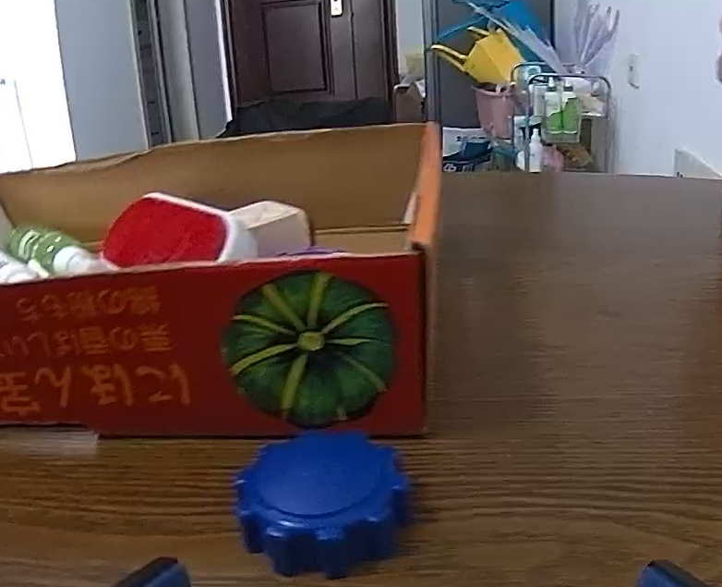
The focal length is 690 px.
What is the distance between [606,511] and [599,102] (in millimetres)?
1877

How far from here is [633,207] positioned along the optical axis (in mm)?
479

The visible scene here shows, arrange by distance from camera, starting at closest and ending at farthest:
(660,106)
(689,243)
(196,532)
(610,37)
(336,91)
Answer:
(196,532) < (689,243) < (660,106) < (610,37) < (336,91)

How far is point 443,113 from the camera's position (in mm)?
2997

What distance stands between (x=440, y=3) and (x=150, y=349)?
2.88 metres

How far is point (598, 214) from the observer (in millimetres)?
462

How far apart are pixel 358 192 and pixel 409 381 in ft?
0.74

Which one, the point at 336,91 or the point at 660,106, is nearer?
the point at 660,106

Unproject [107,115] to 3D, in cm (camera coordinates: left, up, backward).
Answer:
(117.5, 85.5, -298.2)

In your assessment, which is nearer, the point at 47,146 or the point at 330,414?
the point at 330,414

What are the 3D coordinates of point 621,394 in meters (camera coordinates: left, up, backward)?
(-0.103, -0.038, -0.257)

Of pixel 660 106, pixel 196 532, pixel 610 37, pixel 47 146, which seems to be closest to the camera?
pixel 196 532

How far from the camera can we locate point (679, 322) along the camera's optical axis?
0.31 m

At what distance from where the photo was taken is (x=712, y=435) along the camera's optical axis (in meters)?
0.23

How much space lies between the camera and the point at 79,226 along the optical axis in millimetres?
462

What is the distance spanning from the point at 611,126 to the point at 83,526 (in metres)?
1.97

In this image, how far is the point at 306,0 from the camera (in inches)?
172.89

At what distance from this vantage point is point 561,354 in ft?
0.94

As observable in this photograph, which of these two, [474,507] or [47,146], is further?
[47,146]

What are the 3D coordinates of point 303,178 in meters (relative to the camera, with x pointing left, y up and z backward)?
(0.037, 0.073, -0.434)

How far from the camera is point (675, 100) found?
137.9cm

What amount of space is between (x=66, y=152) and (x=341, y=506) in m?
2.84

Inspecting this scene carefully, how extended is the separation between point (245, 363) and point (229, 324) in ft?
0.05
